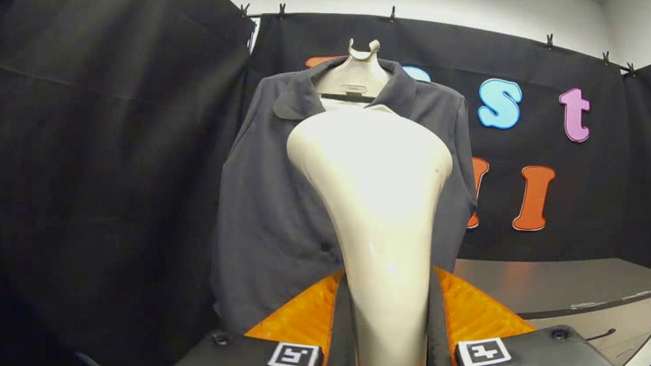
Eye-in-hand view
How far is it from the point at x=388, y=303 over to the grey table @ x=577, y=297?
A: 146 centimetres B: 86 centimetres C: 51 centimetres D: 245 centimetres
C: 51 centimetres
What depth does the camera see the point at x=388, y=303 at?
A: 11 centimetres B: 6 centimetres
A: 11 centimetres
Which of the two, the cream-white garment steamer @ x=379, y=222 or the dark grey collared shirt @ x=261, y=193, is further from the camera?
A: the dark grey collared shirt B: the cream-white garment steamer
A: the dark grey collared shirt
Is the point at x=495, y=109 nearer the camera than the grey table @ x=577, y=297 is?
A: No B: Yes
A: No
